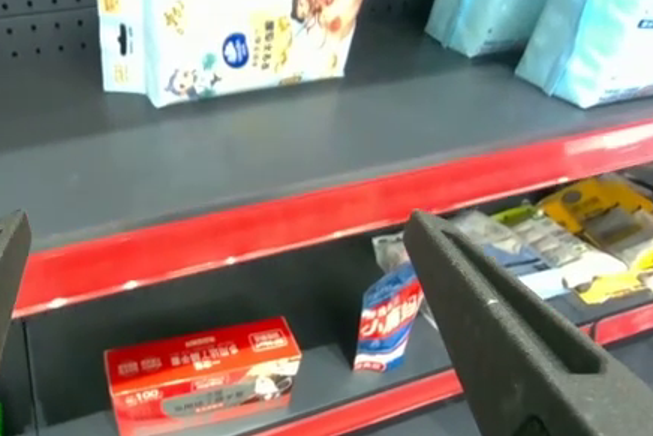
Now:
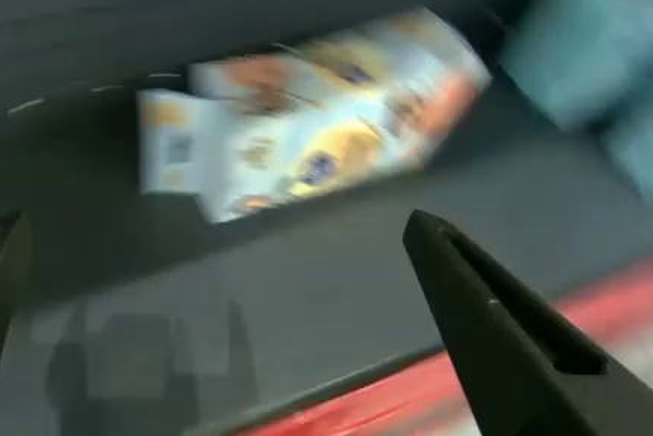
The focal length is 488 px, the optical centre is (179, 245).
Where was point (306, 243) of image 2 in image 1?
[233, 119]
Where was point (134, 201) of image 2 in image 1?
[94, 99]
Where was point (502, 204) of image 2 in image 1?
[415, 100]
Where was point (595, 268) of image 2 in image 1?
[498, 135]
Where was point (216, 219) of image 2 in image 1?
[158, 103]
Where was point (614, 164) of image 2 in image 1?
[522, 81]
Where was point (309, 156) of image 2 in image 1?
[228, 35]
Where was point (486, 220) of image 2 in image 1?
[398, 109]
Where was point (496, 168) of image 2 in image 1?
[412, 82]
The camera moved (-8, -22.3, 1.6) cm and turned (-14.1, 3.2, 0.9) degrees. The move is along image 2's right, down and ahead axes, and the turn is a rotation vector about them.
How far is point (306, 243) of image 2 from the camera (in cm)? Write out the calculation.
Match in image 1: (233, 119)
Lens distortion: small
With the camera's turn undone = (233, 119) rotated by (14.1, -3.2, -0.9) degrees = (206, -21)
Parallax in y = -21 - 243 = -264 px
Pixels from centre = -21 - 245 = -266 px
Depth = (focal length * move down - pixels from centre * move ahead) / parallax = (488 * (-22.3) - (-266) * 1.6) / (-264) = (-10882.4 - (-425.6)) / (-264) = -10456.8 / (-264) = 39.6 cm
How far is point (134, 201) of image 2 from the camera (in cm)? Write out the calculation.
Match in image 1: (94, 99)
Lens distortion: small
With the camera's turn undone = (94, 99) rotated by (14.1, -3.2, -0.9) degrees = (50, -46)
Parallax in y = -46 - 201 = -247 px
Pixels from centre = -46 - 245 = -291 px
Depth = (focal length * move down - pixels from centre * move ahead) / parallax = (488 * (-22.3) - (-291) * 1.6) / (-247) = (-10882.4 - (-465.6)) / (-247) = -10416.8 / (-247) = 42.2 cm
